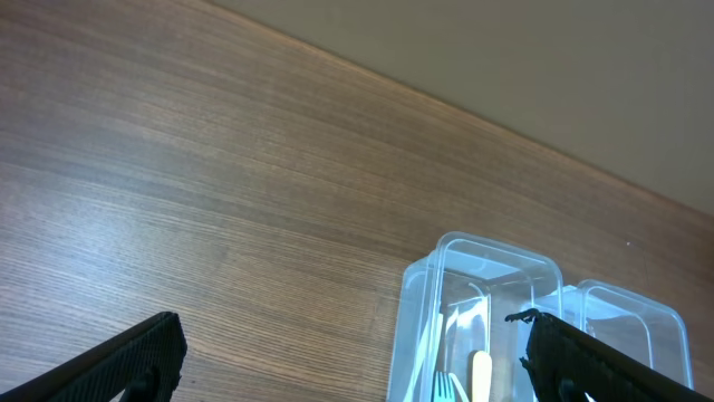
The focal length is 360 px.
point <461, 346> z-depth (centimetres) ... 39.1
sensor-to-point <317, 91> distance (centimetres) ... 44.7
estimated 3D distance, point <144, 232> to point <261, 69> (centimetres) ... 22.8
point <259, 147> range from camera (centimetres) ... 40.1
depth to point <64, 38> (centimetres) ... 37.9
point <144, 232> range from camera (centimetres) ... 34.0
